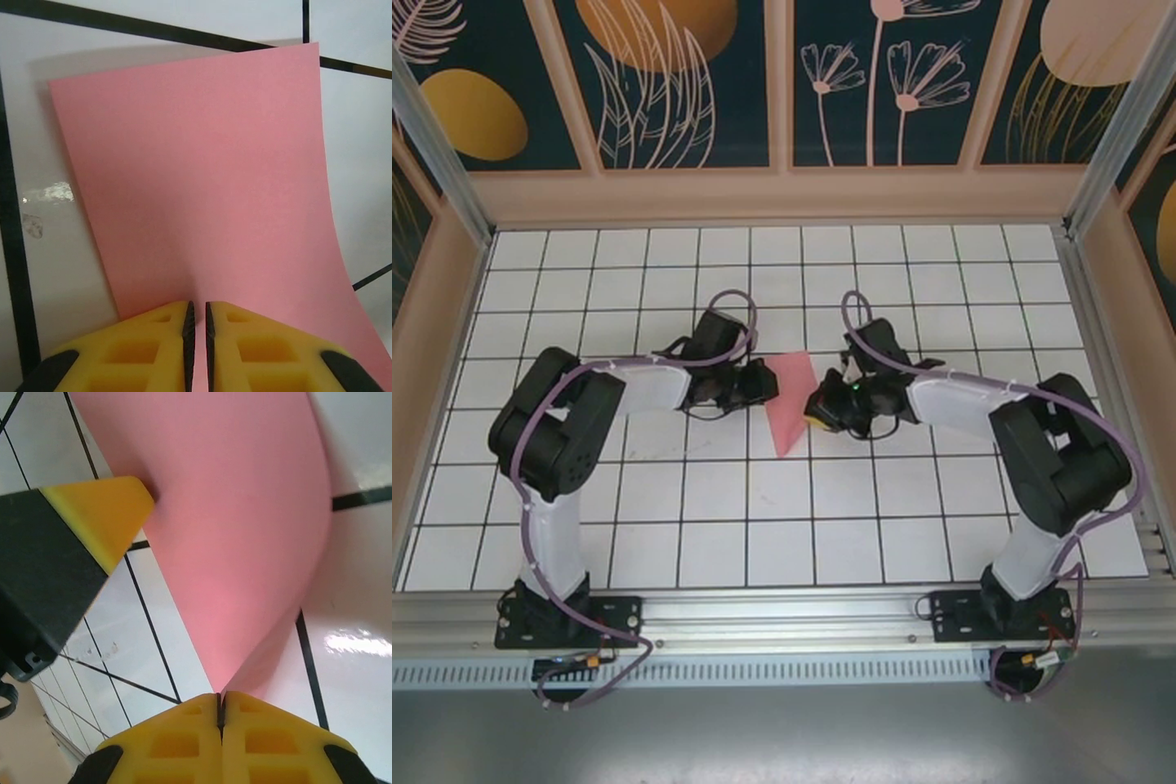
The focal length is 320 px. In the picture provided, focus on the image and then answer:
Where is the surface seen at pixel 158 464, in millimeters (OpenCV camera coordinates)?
(-15, -50, 131)

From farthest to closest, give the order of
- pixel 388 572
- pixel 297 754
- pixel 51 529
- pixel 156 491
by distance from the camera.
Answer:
pixel 156 491 > pixel 51 529 > pixel 388 572 > pixel 297 754

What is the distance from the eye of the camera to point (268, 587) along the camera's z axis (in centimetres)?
11.4

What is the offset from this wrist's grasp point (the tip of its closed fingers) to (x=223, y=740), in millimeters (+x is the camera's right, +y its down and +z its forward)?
(-2, -5, -28)

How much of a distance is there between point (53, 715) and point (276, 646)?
580 mm

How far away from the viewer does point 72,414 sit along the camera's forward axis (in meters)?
0.161

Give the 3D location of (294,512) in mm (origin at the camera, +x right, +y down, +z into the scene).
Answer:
(30, -23, 96)

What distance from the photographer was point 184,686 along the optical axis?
0.619 ft

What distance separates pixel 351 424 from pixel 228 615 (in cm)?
8.2

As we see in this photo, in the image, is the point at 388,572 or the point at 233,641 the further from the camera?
the point at 233,641

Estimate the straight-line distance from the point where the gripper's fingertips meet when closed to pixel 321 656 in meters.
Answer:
0.041

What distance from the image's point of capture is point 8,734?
24.59 inches

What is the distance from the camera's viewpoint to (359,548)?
8.6 cm

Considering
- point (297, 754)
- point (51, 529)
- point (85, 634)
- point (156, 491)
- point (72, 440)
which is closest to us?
point (297, 754)

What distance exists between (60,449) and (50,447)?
1.3cm

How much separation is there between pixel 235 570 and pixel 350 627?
0.046m

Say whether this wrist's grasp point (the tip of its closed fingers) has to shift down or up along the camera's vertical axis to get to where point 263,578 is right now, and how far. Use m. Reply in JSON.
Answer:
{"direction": "up", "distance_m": 0.039}

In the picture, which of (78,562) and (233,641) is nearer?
(78,562)

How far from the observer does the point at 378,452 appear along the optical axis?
0.074 meters

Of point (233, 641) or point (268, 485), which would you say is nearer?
point (268, 485)

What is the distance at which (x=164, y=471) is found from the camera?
0.426 ft

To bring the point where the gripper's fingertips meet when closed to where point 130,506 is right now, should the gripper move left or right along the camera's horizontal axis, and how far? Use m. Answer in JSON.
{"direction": "left", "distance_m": 0.032}

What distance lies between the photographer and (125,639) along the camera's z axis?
0.222m

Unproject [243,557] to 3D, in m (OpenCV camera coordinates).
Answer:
(0.017, -0.011, 0.117)

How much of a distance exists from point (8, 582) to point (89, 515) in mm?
34

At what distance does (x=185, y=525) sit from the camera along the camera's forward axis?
133 mm

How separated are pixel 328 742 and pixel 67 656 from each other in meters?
0.334
